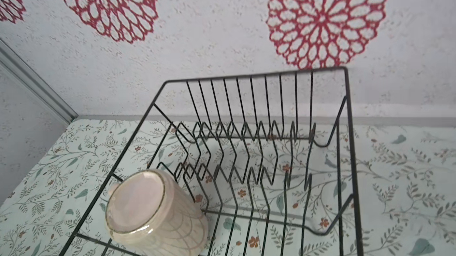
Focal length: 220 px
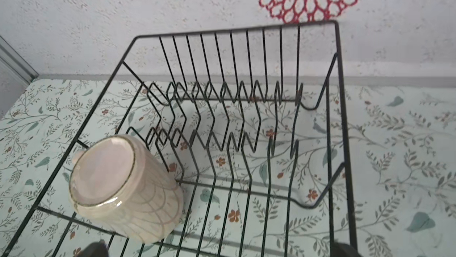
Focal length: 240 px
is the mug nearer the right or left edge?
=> Left.
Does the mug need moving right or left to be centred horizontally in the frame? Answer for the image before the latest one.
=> Right.
